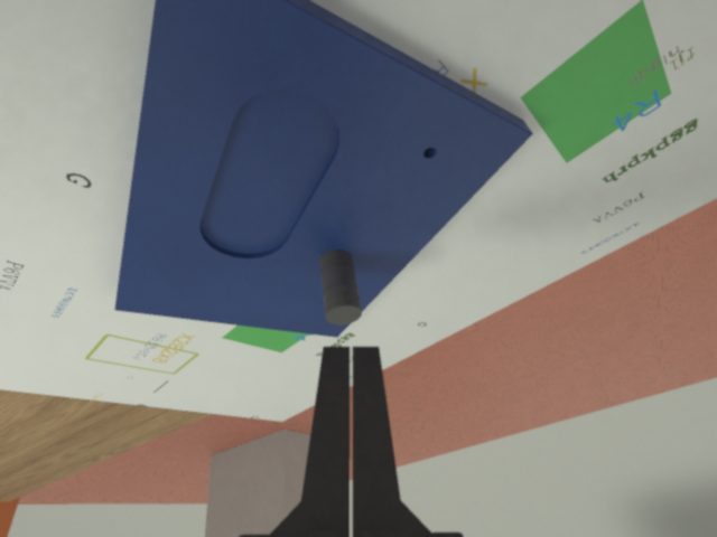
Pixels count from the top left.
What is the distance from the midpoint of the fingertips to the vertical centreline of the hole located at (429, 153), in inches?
Roughly 2.2 inches.
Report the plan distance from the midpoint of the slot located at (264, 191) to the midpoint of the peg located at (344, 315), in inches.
Roughly 2.3 inches.
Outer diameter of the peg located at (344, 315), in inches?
Roughly 0.7 inches.
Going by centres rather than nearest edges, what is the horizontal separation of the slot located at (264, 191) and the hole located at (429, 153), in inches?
Roughly 2.7 inches.
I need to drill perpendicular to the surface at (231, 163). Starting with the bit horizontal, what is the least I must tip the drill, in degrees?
Roughly 90°.
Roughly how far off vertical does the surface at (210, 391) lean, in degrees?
Roughly 90°.
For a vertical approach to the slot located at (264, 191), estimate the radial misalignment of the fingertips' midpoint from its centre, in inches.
Roughly 1.4 inches.
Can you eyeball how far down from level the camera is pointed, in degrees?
Roughly 37°.
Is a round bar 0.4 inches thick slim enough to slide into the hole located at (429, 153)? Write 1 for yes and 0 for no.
0
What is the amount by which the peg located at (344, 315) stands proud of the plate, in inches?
Roughly 1.3 inches.
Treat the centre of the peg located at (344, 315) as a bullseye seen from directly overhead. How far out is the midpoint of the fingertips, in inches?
Roughly 1.1 inches.
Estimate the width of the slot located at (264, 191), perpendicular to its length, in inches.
Roughly 1.6 inches.
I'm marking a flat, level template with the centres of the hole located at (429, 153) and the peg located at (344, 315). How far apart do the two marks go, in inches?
Roughly 2.9 inches.
